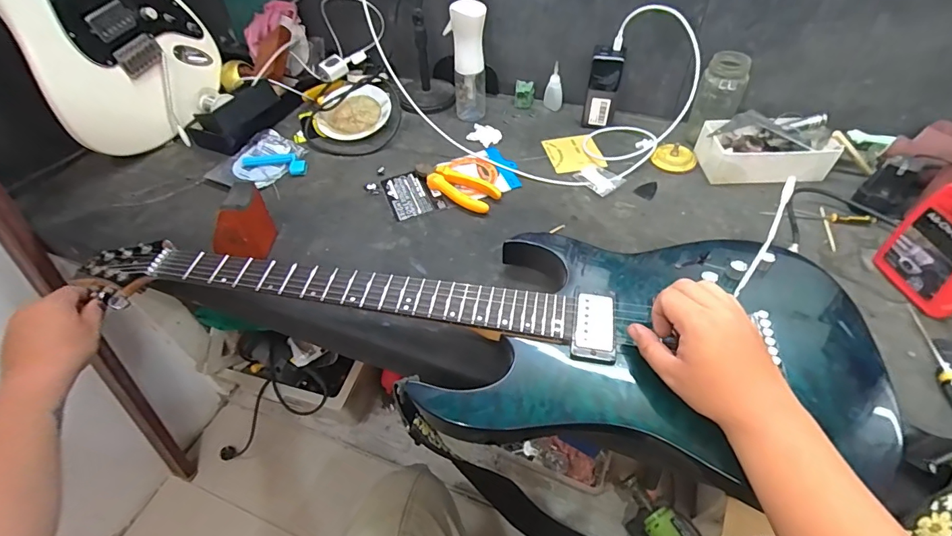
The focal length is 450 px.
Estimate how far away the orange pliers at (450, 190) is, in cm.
71.7
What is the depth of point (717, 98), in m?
0.69
